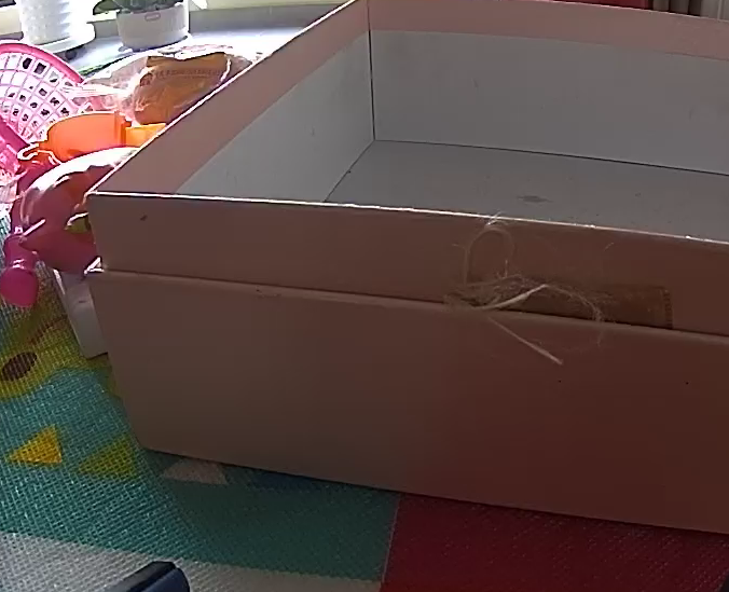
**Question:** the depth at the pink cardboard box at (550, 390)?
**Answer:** About 142 mm.

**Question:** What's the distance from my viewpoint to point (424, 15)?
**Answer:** About 297 mm.

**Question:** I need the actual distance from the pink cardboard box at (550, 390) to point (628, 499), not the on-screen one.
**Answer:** About 32 mm.

